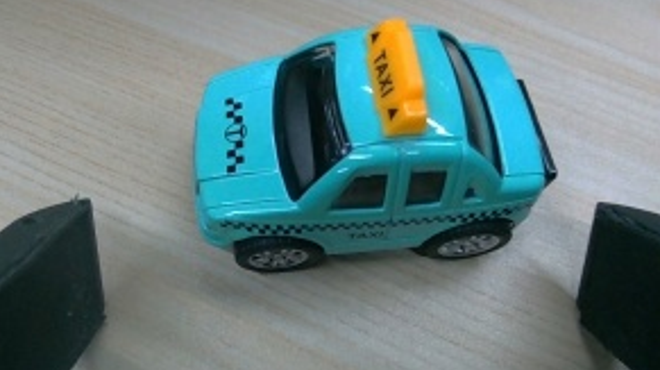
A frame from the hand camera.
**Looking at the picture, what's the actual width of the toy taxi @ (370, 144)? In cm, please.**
4.0 cm

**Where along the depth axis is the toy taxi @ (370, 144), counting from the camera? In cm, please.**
7.7 cm

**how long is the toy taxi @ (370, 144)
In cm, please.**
6.1 cm

